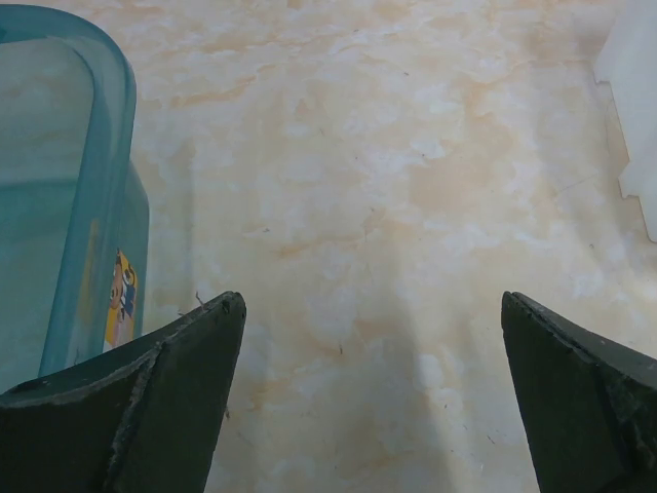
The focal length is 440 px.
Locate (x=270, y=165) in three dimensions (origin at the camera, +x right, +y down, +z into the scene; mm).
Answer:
(-33, -47, 264)

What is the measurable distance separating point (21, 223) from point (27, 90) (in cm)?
11.7

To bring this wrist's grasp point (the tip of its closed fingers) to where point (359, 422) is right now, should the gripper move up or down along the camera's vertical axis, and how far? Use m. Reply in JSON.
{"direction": "down", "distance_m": 0.056}

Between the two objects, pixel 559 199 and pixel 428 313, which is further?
pixel 559 199

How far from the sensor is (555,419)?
100 millimetres

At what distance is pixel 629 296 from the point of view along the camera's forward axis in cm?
19.9

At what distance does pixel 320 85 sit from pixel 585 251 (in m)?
0.191

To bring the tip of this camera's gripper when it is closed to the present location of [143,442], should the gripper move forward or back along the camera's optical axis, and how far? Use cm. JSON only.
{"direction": "back", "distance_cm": 5.8}

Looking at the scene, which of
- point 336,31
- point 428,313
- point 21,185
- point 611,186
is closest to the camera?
point 428,313

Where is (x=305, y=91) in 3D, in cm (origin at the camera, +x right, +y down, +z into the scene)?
(-1.5, -10.1, 29.3)

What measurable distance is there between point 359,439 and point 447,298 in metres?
0.075

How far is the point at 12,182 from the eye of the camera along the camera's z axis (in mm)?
276

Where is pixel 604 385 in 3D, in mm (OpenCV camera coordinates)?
(52, 26, 78)

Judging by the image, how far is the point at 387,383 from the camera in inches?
7.65

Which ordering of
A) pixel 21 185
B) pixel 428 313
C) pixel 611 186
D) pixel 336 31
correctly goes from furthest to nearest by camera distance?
1. pixel 336 31
2. pixel 21 185
3. pixel 611 186
4. pixel 428 313

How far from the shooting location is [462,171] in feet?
0.810

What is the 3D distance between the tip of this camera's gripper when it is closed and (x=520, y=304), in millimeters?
48

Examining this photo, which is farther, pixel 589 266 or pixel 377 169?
pixel 377 169

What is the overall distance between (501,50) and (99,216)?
268mm

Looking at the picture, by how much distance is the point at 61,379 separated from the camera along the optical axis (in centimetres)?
8.4

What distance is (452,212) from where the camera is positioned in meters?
0.234

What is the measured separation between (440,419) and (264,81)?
236 mm

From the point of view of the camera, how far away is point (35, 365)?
0.216 m

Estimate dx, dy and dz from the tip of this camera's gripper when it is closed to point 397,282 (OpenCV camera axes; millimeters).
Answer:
(20, -1, 69)

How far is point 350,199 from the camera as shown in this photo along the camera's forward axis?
0.246 meters

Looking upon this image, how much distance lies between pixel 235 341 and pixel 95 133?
3.94 inches
